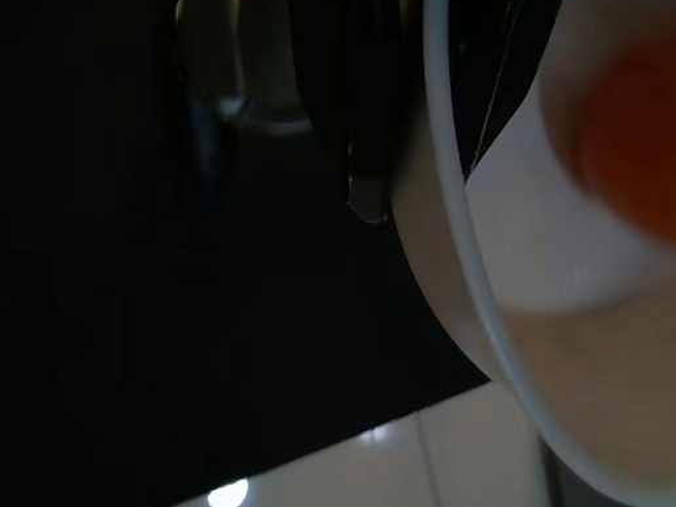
**Question:** At what distance from the camera does the spot at pixel x=482, y=68 appear? (in metres)
**Answer:** 0.070

**Question:** is the camera less than 0.06 meters away from the spot at pixel x=674, y=484
**Answer:** no

**Question:** How far off is the spot at pixel x=427, y=152 from whoever took this picture? (in metres)
**Answer:** 0.066

**Question:** Of the spot at pixel x=494, y=374 and the spot at pixel x=198, y=114, which sits deeper in the scene?
**Answer:** spot at pixel x=198, y=114

**Question:** From the viewpoint of this shot, is the spot at pixel x=421, y=148 under 0.1 meters away?
**Answer:** yes

